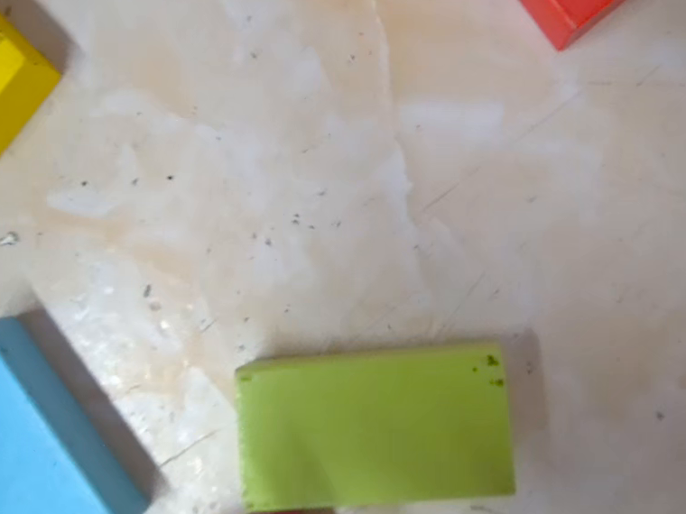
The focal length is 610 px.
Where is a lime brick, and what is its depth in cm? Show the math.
Location: (388, 426)
Edges: (240, 439), (509, 417)
Span in the image = sqrt((509 - 240)^2 + (439 - 417)^2) = 270 px
Real span: about 5.9 cm
Distance from the camera = focal length * real span / span in the image = 610 * 5.9 / 270 = 13.3 cm
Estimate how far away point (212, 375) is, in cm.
15.2
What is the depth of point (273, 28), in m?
0.15
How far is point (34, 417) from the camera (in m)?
0.14
